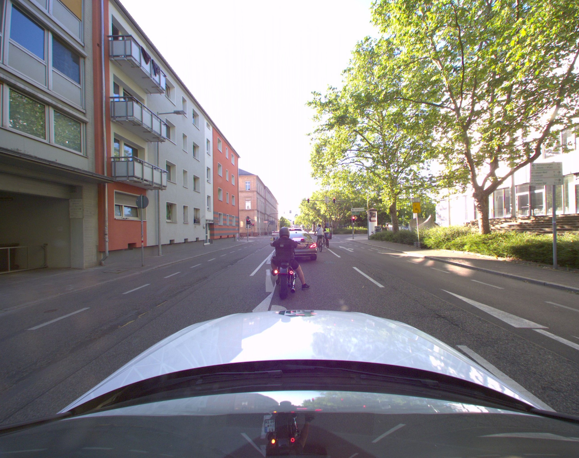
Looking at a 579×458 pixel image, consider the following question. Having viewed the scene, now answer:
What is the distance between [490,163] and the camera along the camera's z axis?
11.9 metres

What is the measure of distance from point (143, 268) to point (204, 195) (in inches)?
471

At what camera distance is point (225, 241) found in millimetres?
26058

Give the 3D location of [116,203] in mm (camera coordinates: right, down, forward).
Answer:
(-8710, -1178, 10690)

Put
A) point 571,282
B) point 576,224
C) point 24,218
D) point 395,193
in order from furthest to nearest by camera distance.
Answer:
1. point 395,193
2. point 576,224
3. point 24,218
4. point 571,282

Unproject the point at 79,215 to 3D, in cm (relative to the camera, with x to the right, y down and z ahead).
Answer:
(-874, -50, 887)

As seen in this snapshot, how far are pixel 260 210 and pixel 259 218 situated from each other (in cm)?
340

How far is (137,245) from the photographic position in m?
11.6

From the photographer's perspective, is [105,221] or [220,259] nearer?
[105,221]

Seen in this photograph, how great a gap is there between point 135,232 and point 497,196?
3487 centimetres

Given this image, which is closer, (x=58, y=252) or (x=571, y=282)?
(x=571, y=282)

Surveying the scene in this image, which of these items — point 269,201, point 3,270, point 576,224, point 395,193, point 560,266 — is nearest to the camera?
point 560,266

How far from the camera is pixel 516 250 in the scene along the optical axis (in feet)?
28.6

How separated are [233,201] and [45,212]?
2117 centimetres

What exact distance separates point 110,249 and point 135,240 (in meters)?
1.52

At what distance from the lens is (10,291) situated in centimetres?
582

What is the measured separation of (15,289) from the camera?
608 cm

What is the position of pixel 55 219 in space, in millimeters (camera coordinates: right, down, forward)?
(-9920, -318, 9048)

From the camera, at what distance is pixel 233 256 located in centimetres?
1322

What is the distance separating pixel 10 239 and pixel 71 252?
283 cm

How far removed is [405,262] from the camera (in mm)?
9578

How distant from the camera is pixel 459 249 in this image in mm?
11731

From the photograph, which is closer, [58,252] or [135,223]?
[58,252]
